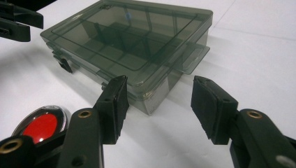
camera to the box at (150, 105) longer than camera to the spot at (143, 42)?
No.
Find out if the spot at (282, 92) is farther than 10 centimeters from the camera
Yes.
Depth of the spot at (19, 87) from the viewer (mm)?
I'd say 228 millimeters.
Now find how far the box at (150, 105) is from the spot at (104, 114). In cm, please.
Around 7.5 centimeters.
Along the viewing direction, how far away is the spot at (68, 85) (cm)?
The depth is 21.1 centimeters.
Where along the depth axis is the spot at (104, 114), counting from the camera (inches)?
About 2.9 inches.
